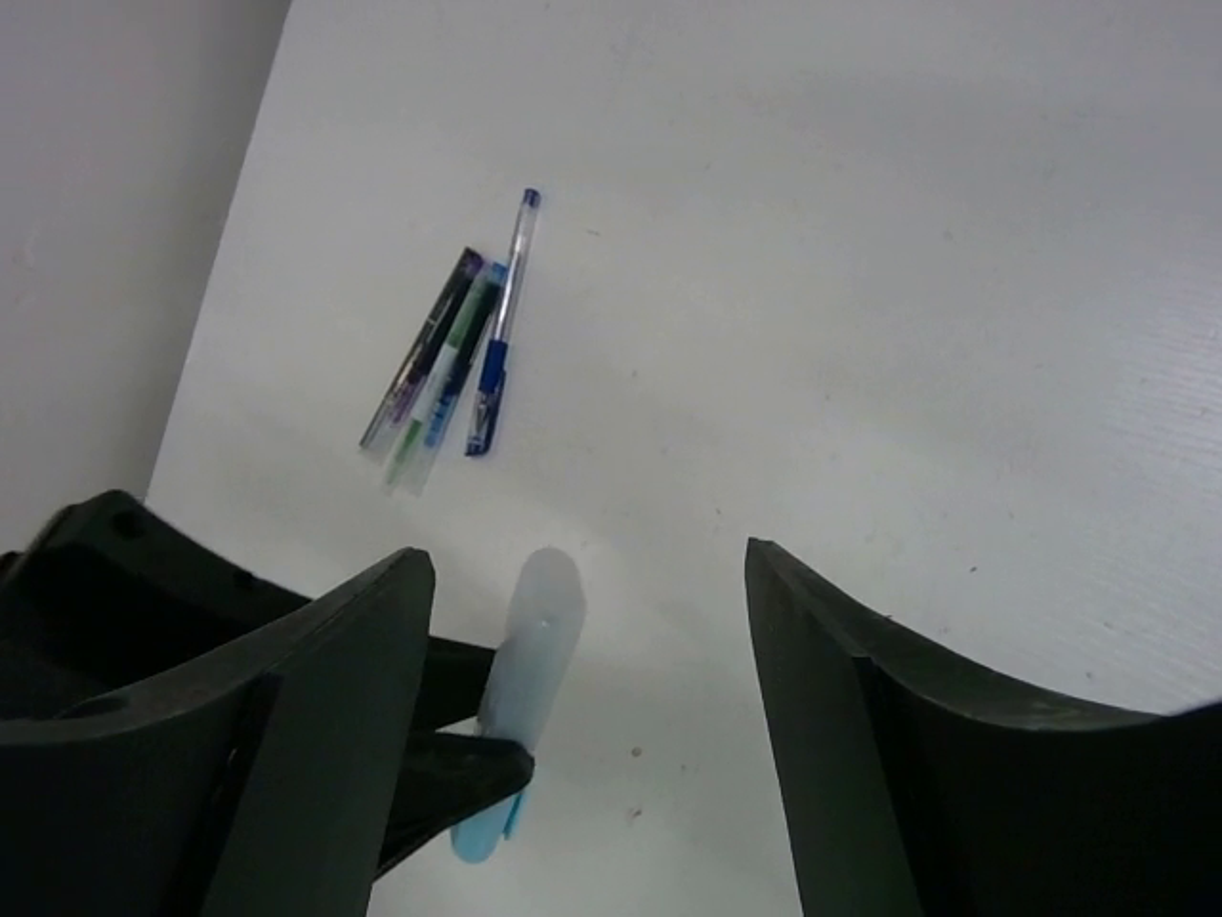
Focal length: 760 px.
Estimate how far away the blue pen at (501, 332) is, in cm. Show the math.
True size ≈ 14.7 cm
Opposite edges: (477, 455), (531, 189)
Apparent size = √((531 − 477)² + (455 − 189)²) = 271 px
Depth = focal length × true size ÷ apparent size = 760 × 14.7 ÷ 271 = 41.2 cm
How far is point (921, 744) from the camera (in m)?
0.066
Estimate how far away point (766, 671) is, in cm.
13.3
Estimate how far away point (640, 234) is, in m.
0.365
